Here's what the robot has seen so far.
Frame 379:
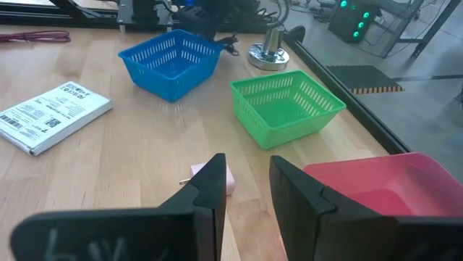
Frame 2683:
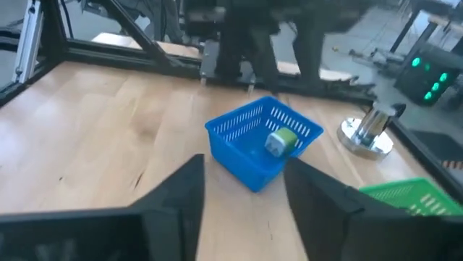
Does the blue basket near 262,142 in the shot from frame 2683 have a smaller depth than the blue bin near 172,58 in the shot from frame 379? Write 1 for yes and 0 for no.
1
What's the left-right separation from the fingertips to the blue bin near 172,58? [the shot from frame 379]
Left 13 cm.
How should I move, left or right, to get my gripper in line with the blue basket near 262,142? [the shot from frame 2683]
Right.
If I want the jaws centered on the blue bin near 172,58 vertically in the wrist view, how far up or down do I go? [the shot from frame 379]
Up 2 cm.
